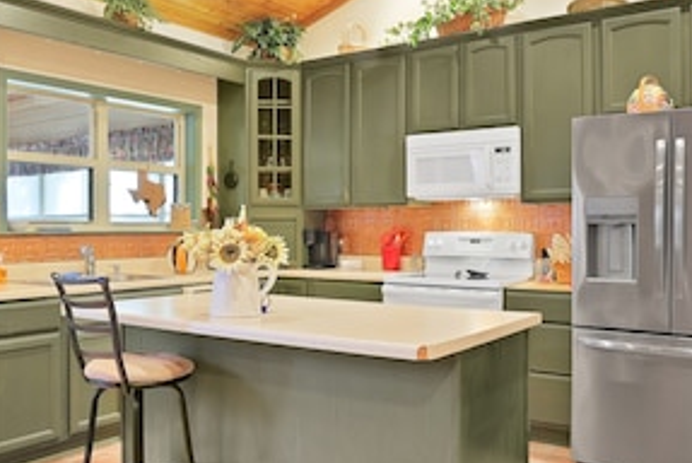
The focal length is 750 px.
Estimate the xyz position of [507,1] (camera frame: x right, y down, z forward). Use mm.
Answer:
(1003, -1444, 4847)

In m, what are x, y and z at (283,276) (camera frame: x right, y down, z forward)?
(-0.45, 0.32, 5.26)

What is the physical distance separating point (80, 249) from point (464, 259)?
2.50 metres

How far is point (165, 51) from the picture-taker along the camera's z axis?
4.95 meters

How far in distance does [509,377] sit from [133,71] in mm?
3645

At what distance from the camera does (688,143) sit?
3637mm

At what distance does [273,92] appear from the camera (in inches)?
226

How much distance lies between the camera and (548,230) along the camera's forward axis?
497 cm

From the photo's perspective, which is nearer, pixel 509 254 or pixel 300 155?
pixel 509 254

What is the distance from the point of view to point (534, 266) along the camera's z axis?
15.9 feet

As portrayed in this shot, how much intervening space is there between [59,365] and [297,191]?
2392mm

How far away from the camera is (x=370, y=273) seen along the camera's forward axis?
17.7 feet

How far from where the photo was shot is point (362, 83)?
5447 mm

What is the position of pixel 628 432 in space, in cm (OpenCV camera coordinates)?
(139, 100, 379)

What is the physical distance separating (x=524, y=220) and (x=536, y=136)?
64 centimetres

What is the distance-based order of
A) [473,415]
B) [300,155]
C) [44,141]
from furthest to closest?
[300,155], [44,141], [473,415]

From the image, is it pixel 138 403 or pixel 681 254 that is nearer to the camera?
pixel 138 403

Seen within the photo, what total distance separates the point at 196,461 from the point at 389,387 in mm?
960

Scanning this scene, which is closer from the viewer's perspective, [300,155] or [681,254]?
[681,254]

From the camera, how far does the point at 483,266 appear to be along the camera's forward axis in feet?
16.1

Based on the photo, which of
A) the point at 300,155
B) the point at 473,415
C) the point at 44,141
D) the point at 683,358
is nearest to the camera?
the point at 473,415

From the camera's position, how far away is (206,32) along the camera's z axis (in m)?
5.64

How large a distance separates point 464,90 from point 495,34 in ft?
1.27
